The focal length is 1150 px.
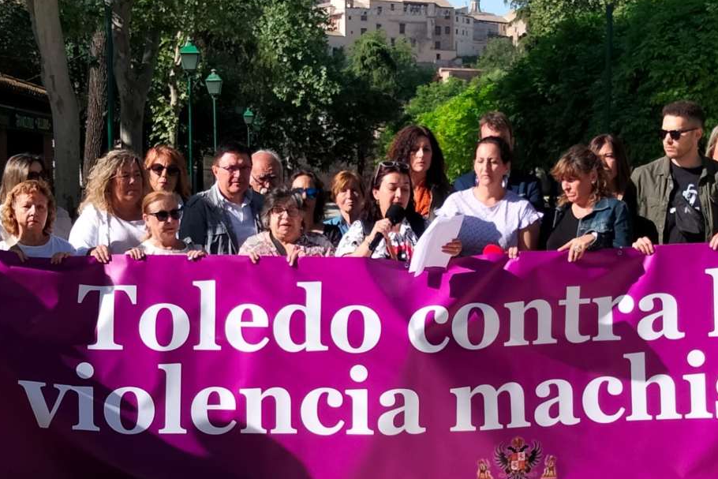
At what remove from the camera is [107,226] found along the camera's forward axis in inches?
240

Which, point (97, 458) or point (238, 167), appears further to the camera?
point (238, 167)

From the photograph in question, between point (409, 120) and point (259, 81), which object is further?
point (409, 120)

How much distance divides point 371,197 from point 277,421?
1452 millimetres

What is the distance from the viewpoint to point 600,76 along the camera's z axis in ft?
91.6

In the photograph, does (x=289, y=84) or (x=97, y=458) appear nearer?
(x=97, y=458)

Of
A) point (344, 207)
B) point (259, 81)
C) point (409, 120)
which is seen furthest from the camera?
point (409, 120)

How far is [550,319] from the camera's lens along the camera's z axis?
18.4ft

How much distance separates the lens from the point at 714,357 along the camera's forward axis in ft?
18.5

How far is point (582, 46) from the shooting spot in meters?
29.8

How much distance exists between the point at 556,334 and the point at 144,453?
2083 mm

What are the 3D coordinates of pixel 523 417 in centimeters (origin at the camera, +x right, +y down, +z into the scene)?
(81, 87, 560)

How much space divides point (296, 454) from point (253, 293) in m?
0.80

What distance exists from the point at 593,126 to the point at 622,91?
1039 millimetres

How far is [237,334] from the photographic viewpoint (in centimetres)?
557

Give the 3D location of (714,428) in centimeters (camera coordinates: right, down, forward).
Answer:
(176, 94, 563)

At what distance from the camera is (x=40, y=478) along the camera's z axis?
18.1 feet

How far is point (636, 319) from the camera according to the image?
564cm

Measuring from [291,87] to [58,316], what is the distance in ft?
136

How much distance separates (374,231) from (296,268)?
44 centimetres

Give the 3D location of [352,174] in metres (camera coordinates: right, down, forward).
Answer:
(-0.04, -0.38, 6.62)

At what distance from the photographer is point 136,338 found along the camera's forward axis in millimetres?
5557

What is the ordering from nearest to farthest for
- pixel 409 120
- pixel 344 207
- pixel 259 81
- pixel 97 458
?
pixel 97 458, pixel 344 207, pixel 259 81, pixel 409 120
